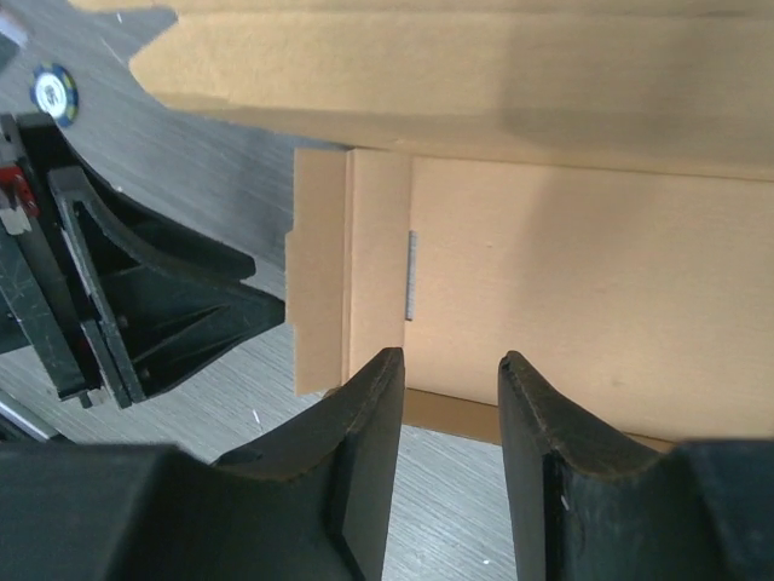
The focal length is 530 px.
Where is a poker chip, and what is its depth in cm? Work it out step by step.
Location: (52, 85)
Edge pixels: (34, 70), (77, 113)
Apparent size = √((77 − 34)² + (113 − 70)²) = 61 px
Actual size ≈ 4.1 cm
Depth = focal length × actual size ÷ apparent size = 530 × 4.1 ÷ 61 = 35.6 cm
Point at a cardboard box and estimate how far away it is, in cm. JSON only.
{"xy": [673, 269], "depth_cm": 24.1}
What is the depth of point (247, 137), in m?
0.299
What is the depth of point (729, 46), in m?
0.088
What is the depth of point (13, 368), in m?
0.418
